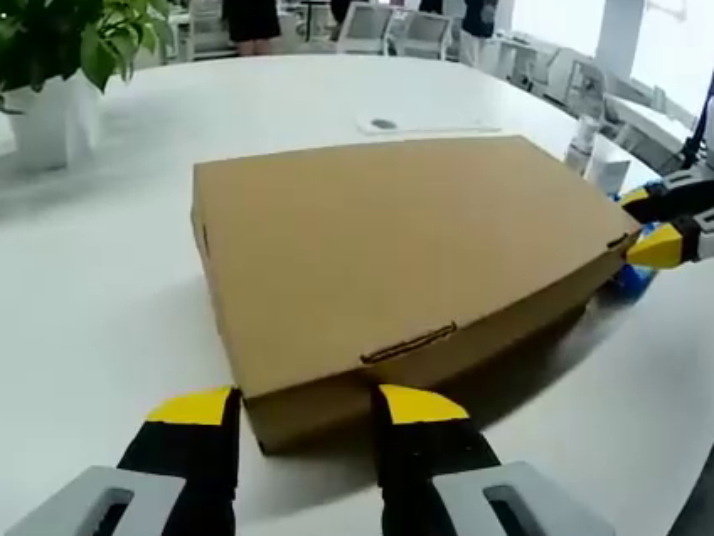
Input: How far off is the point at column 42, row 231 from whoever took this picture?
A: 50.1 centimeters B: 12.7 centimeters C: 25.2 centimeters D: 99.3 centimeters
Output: C
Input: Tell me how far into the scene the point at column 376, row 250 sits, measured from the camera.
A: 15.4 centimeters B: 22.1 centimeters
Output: A
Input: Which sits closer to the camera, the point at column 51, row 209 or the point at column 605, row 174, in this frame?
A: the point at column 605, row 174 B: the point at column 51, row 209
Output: B
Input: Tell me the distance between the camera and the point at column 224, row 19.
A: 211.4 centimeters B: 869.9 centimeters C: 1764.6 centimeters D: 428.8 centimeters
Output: A
